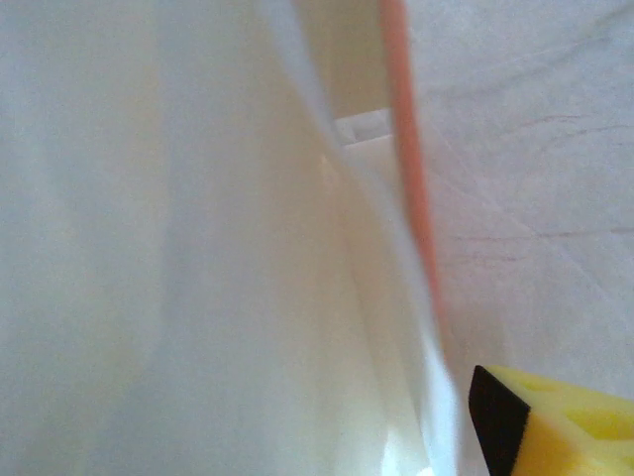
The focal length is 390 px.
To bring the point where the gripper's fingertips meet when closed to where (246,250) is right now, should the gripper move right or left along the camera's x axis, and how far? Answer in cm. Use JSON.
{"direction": "left", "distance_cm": 2.5}

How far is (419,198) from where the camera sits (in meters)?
0.128

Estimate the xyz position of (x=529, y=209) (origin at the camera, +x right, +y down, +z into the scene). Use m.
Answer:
(0.068, -0.009, 0.122)

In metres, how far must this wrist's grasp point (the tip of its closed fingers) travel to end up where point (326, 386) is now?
0.043

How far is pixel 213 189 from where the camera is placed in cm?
14.1

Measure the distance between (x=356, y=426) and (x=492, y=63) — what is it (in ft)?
0.418

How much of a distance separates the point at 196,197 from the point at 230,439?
88 mm

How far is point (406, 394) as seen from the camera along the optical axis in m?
0.128

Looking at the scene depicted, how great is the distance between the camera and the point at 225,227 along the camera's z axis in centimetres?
14.0

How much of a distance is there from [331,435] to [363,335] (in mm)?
36

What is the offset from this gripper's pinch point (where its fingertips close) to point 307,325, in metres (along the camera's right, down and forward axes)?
(-0.003, -0.005, 0.042)

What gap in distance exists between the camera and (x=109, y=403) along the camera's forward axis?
0.072 metres

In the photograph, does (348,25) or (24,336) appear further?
(24,336)

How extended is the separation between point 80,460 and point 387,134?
0.116 meters

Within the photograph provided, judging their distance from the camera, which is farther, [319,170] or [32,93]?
[32,93]

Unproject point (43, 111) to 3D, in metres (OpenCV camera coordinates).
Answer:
(-0.109, -0.051, 0.155)

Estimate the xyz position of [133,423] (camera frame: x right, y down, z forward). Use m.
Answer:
(-0.037, 0.038, 0.080)

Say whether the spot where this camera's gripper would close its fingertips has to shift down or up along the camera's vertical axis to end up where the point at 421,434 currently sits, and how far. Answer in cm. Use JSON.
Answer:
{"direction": "down", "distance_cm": 2.9}

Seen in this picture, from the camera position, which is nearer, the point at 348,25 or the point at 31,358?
the point at 348,25

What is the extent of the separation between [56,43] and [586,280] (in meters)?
0.211

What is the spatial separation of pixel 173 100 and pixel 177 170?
26 mm

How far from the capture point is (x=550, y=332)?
4.73 inches

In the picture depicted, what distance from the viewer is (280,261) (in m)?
0.136

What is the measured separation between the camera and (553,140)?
0.396ft

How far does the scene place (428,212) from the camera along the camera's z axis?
127 mm
